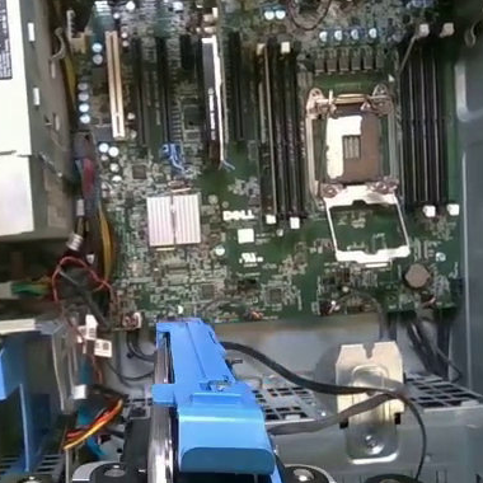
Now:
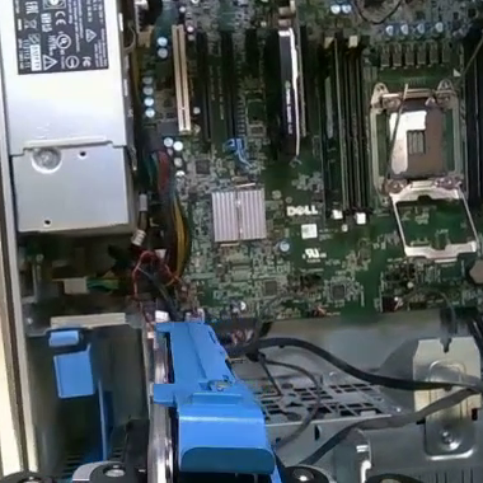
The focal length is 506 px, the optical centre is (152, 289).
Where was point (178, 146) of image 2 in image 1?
[114, 152]
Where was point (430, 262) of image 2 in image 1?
[363, 266]
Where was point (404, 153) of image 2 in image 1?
[340, 158]
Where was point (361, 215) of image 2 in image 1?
[295, 220]
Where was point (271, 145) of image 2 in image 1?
[204, 150]
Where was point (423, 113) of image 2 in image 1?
[359, 118]
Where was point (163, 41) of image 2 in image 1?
[98, 47]
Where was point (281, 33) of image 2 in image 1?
[204, 40]
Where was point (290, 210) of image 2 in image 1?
[226, 214]
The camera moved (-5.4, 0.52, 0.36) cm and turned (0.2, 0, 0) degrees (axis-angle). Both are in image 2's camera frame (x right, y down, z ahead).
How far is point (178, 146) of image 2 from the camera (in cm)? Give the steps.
Match in image 1: (114, 152)
Lens distortion: small
Corrected for the turn = (114, 152) rotated by (-0.2, 0, 0) degrees = (114, 154)
Parallax in x = 114 - 178 = -64 px
Pixels from centre = 114 - 152 = -38 px
Depth = (focal length · move right - pixels from centre · move ahead) / parallax = (506 · (-5.4) - (-38) · 0.36) / (-64) = (-2732.4 - (-13.68)) / (-64) = -2718.72 / (-64) = 42.5 cm
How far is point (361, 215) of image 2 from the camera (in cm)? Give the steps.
Match in image 1: (295, 220)
Lens distortion: small
Corrected for the turn = (295, 220) rotated by (-0.2, 0, 0) degrees = (295, 222)
Parallax in x = 295 - 361 = -66 px
Pixels from centre = 295 - 152 = 143 px
Depth = (focal length · move right - pixels from centre · move ahead) / parallax = (506 · (-5.4) - 143 · 0.36) / (-66) = (-2732.4 - 51.48) / (-66) = -2783.88 / (-66) = 42.2 cm
